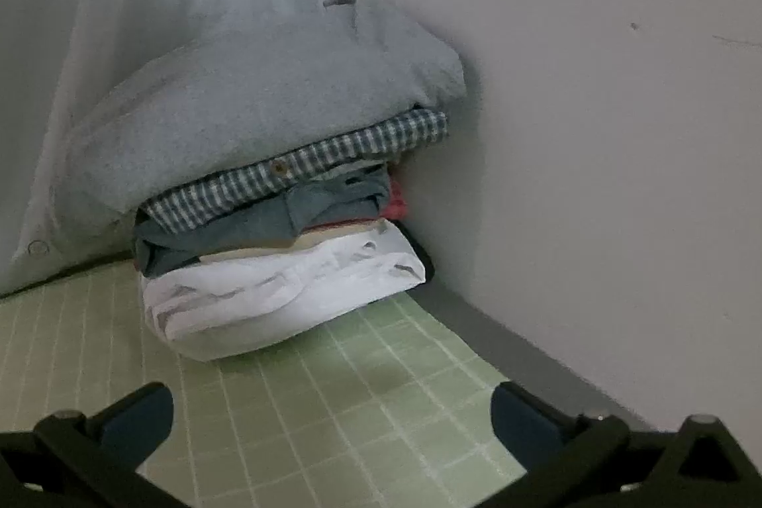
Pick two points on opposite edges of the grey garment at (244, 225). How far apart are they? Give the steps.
True span ≈ 22.9 cm
Edges: (134, 247), (389, 197)
Span in pixels = √((389 - 134)² + (247 - 197)²) = 260 px
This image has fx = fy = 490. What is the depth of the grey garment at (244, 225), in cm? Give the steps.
Depth = focal length × true span / span in pixels = 490 × 22.9 / 260 = 43.2 cm
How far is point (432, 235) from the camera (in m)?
0.544
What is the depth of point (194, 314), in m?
0.389
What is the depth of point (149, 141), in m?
0.377
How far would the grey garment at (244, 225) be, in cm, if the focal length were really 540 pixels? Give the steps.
Depth = focal length × true span / span in pixels = 540 × 22.9 / 260 = 47.6 cm
